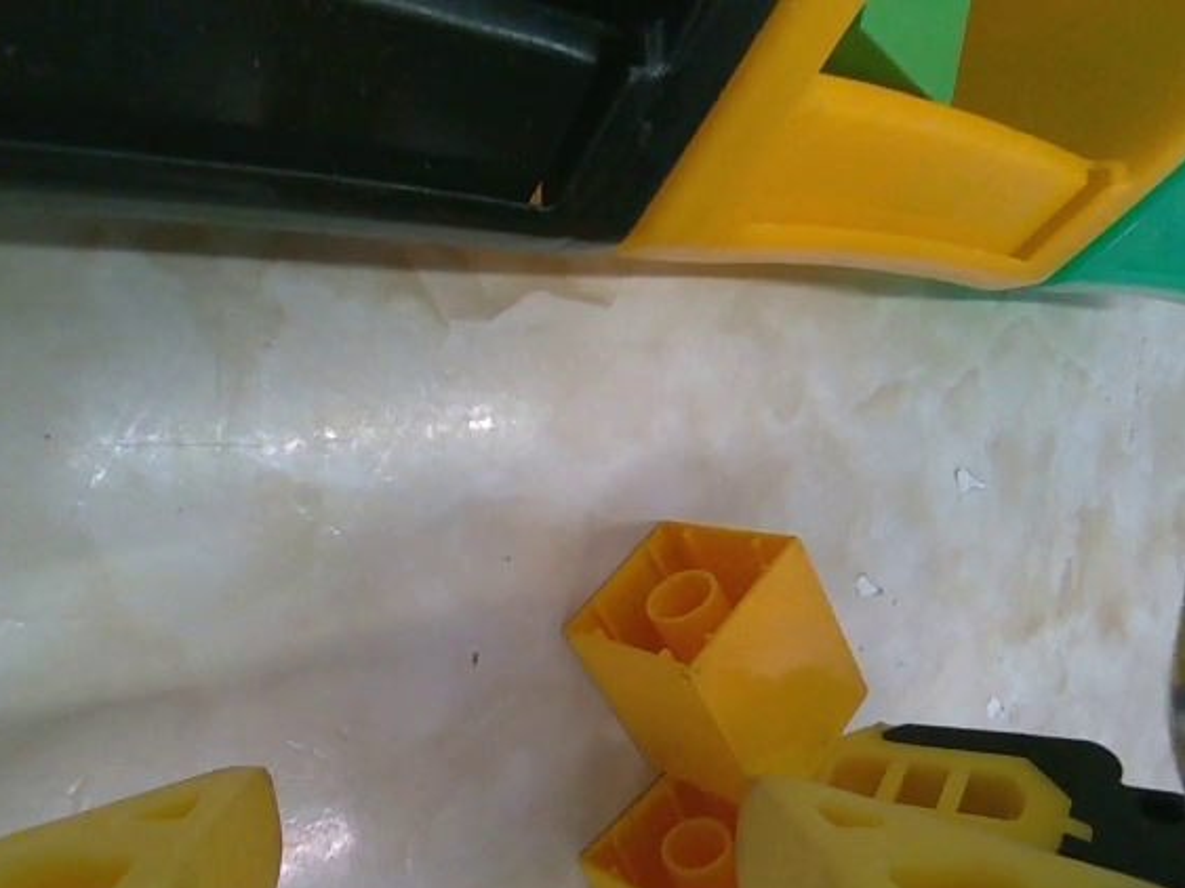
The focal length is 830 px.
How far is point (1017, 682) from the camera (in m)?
0.255
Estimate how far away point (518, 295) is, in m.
0.140
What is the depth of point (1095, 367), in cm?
26.9
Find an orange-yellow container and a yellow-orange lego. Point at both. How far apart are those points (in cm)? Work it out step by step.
Orange-yellow container: pixel (981, 190), depth ~ 14.4 cm
Yellow-orange lego: pixel (714, 647), depth ~ 12.8 cm
Offset in the image plane ~ 9.3 cm
Depth offset = 14.4 - 12.8 = 1.6 cm
Distance = sqrt(offset in the image plane**2 + depth offset**2) = sqrt(9.3**2 + 1.6**2) = 9.4 cm
